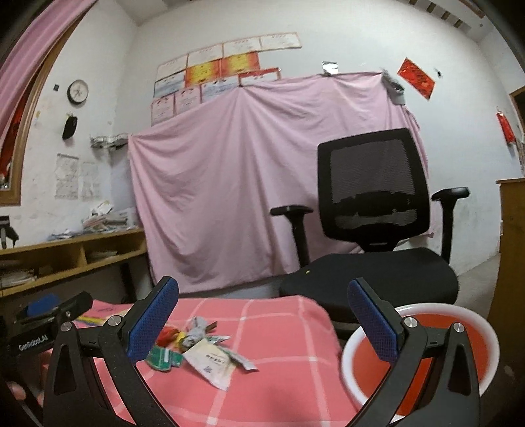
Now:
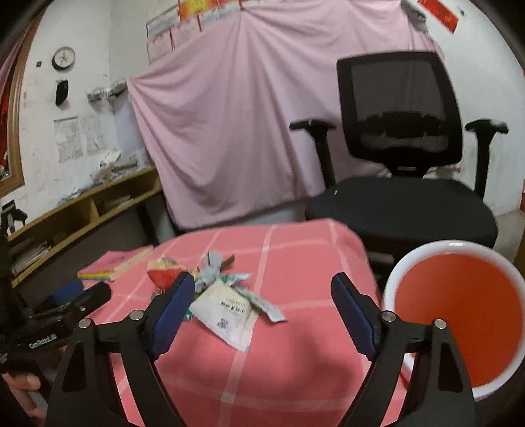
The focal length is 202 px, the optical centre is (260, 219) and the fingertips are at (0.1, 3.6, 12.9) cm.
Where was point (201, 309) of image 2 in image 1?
[190, 358]
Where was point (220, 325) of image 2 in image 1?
[205, 370]
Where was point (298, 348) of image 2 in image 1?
[268, 390]
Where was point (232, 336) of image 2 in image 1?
[215, 379]
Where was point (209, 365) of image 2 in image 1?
[196, 398]
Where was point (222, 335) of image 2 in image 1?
[207, 377]
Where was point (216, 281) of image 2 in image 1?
[202, 339]
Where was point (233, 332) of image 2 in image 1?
[215, 376]
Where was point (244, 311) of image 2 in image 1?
[224, 362]
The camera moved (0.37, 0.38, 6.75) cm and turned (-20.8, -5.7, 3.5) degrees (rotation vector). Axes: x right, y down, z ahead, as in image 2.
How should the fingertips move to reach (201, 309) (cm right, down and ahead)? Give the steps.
In image 1: (190, 358)
Lens distortion: too large to triangulate
Depth ≈ 17.0 cm
Right of the camera ≈ -5.6 cm
Down from the camera ≈ 8.4 cm
Offset = (right, down, depth) - fingertips = (-5.6, 8.4, 17.0) - (0.1, 3.6, 12.9) = (-5.7, 4.8, 4.1) cm
Between the fingers? no
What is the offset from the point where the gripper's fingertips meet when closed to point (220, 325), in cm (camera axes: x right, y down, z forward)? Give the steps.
In image 1: (205, 370)
Lens distortion: too large to triangulate
Depth ≈ 16.3 cm
Right of the camera ≈ -3.7 cm
Down from the camera ≈ 9.6 cm
Offset = (right, down, depth) - fingertips = (-3.7, 9.6, 16.3) - (0.1, 3.6, 12.9) = (-3.8, 6.0, 3.4) cm
Between the fingers? no
